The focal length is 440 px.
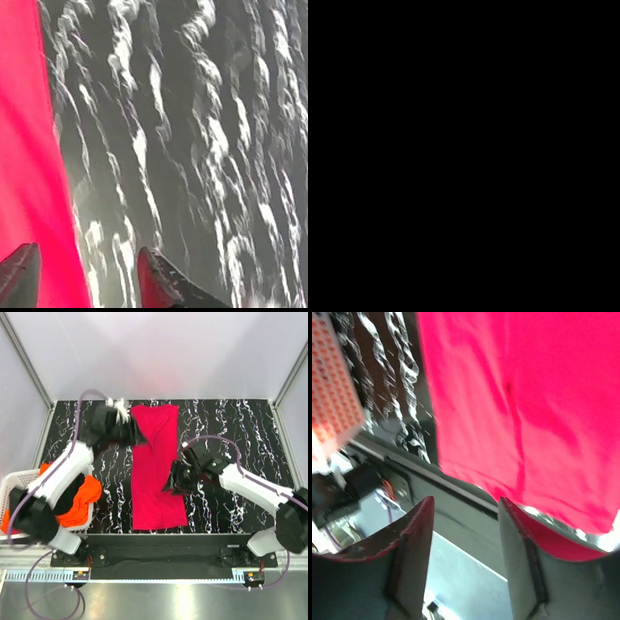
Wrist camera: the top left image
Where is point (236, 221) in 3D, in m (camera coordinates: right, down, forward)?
(0.101, 0.085, 0.565)

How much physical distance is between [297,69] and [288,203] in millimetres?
190

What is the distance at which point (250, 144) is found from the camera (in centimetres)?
59.0

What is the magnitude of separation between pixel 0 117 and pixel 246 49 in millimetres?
352

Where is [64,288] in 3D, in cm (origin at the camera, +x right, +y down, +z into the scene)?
(-8.1, 12.2, 38.7)

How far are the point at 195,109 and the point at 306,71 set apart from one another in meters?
0.250

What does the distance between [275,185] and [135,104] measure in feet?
0.881

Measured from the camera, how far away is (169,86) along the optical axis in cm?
49.0

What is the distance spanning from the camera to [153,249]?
0.466m

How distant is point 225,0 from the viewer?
56.1 centimetres

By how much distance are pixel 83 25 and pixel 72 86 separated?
0.192ft

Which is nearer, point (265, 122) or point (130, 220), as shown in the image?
point (130, 220)

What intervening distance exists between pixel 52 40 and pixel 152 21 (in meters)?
0.127

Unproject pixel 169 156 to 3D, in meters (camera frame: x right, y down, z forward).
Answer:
(0.015, 0.004, 0.487)

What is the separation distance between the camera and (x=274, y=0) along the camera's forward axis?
633 mm

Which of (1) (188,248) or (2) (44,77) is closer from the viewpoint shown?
(2) (44,77)

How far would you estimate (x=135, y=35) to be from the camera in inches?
18.10

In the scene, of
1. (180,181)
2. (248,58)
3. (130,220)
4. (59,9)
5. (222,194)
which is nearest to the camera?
(59,9)

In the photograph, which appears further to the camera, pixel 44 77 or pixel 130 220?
pixel 130 220

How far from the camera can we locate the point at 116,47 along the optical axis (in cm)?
44.2

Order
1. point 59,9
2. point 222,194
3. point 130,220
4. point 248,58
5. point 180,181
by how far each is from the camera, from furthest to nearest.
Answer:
point 248,58, point 222,194, point 180,181, point 130,220, point 59,9

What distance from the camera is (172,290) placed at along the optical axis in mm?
101

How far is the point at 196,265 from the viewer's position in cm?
51.3
